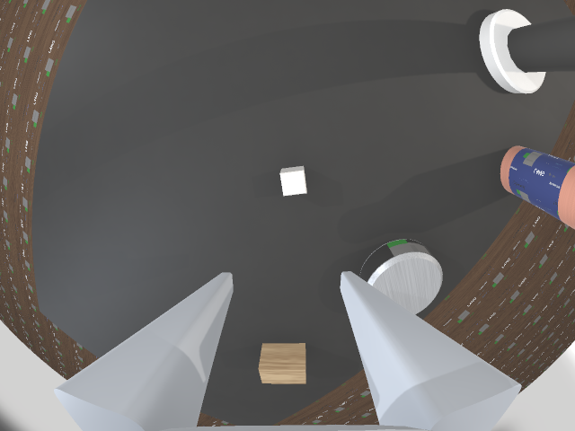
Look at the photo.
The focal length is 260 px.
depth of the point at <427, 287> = 23.0 cm
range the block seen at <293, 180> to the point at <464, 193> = 17.7 cm
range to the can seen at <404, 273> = 22.4 cm
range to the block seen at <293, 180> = 21.3 cm
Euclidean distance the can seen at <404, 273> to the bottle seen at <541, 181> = 15.9 cm
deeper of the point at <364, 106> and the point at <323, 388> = the point at <323, 388>
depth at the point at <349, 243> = 25.4 cm
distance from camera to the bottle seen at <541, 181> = 15.4 cm
